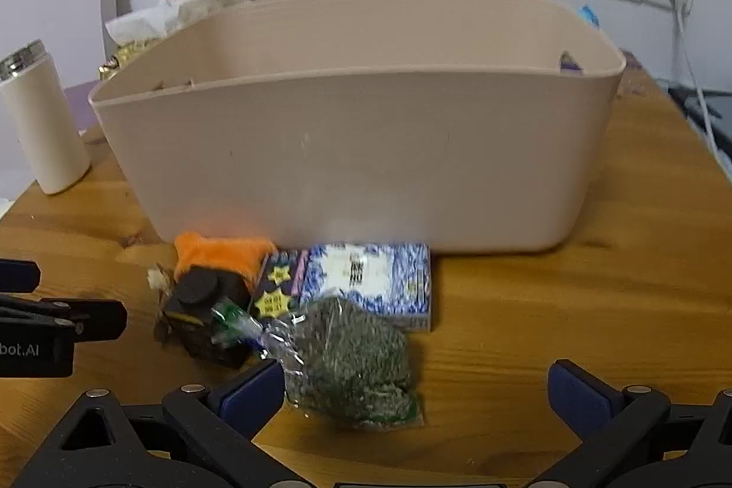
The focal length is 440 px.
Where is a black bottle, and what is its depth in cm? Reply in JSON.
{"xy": [205, 315], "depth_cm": 18.1}
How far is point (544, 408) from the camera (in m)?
0.191
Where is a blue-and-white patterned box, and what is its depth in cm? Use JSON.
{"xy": [367, 283], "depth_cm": 21.8}
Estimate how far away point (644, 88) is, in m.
0.466
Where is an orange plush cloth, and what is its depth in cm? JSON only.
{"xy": [214, 250], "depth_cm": 22.7}
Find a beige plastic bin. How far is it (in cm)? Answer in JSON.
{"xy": [361, 144], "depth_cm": 19.2}
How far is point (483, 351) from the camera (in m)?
0.214
